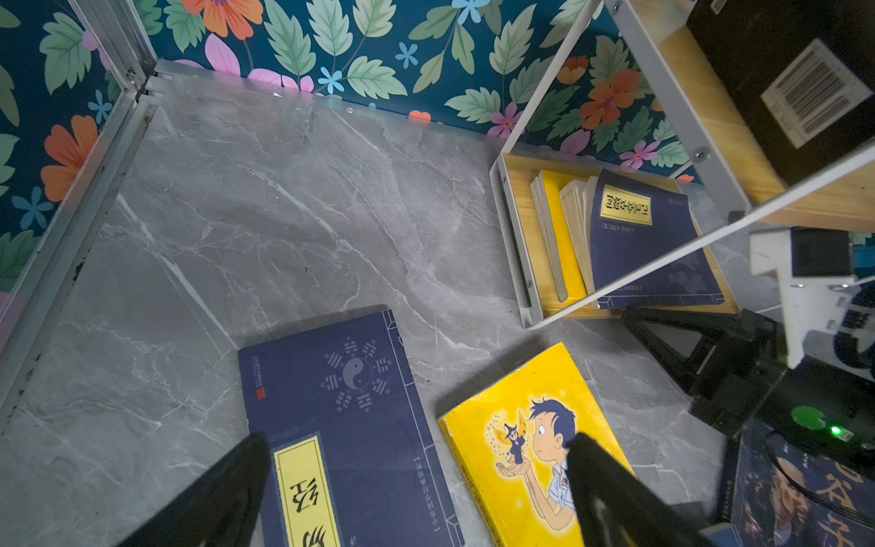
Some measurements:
Which direction should the yellow cartoon book seen at [529, 450] be nudged, right or left, to bring it sideways toward the navy book seen at [349, 427] in the picture?
=> Left
Were the navy book seen at [349, 427] swapped with the yellow cartoon book seen at [529, 450], would the navy book seen at [349, 427] move toward the right side of the frame?
=> Yes
